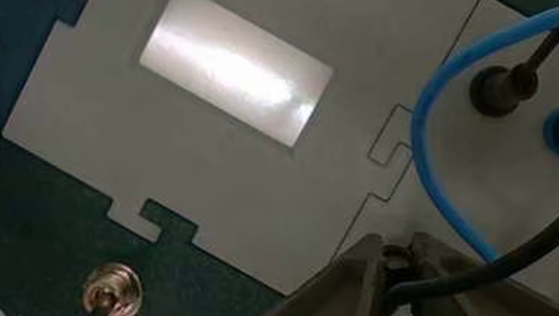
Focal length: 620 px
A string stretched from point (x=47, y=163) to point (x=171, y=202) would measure 0.037 m.
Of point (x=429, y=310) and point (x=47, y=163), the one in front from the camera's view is point (x=429, y=310).
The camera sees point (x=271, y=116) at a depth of 0.174 m.
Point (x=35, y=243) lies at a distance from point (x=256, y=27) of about 0.089 m.
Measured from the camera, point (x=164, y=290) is 0.184 m away.
